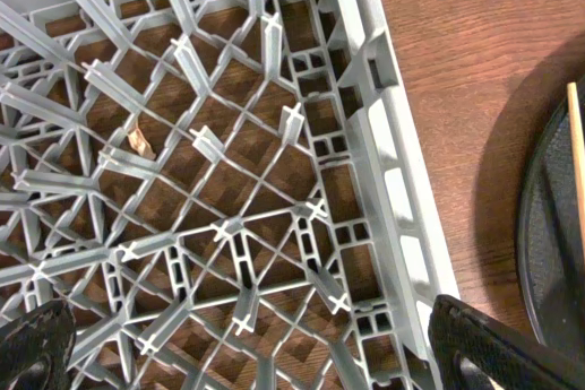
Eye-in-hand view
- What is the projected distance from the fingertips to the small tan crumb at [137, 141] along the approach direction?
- 212 millimeters
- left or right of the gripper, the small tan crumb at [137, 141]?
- left
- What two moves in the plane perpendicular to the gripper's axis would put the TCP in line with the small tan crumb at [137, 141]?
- 94 millimeters to the left, then 25 millimeters down
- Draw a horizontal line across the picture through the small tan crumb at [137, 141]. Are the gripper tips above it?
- no
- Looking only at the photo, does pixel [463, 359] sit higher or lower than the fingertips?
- lower
